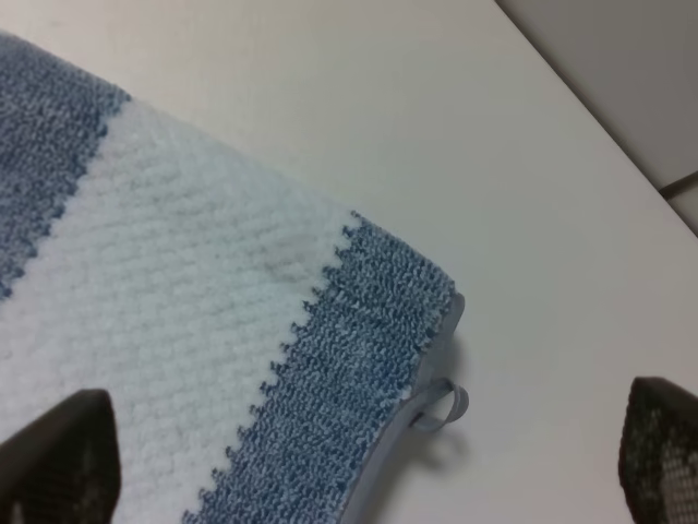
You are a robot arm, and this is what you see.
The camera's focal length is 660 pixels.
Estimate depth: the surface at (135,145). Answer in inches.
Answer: 10.0 inches.
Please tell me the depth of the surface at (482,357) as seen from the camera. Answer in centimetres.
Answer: 28.8 centimetres.
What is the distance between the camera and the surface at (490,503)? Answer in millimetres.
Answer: 276 millimetres.
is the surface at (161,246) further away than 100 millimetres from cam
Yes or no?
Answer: Yes.
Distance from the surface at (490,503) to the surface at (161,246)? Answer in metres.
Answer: 0.168 metres.
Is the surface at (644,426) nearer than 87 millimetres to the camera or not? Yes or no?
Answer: No.
